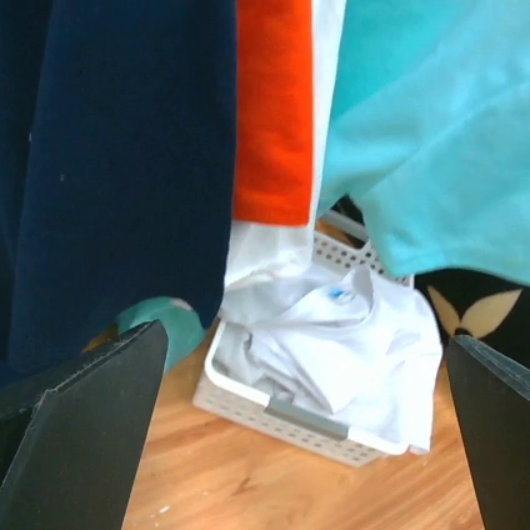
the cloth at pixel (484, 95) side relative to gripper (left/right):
Right
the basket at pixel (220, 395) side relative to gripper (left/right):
Left
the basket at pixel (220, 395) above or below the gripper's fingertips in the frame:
Below
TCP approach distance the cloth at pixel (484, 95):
16.6 cm
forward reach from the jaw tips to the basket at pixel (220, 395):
12.3 cm
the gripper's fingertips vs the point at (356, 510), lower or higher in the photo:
Higher
